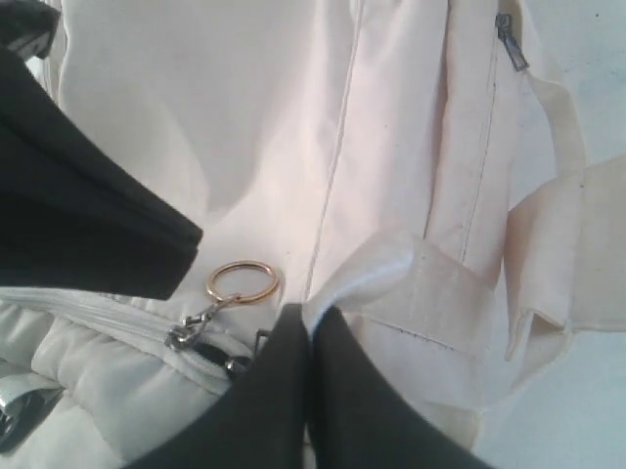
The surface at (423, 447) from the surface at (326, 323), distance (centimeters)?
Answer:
4.2
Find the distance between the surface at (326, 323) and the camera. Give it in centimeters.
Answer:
10.4
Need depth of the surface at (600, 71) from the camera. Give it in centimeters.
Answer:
33.2
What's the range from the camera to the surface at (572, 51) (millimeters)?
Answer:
347
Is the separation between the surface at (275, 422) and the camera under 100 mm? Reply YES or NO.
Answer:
YES
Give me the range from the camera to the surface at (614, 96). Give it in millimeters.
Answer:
323
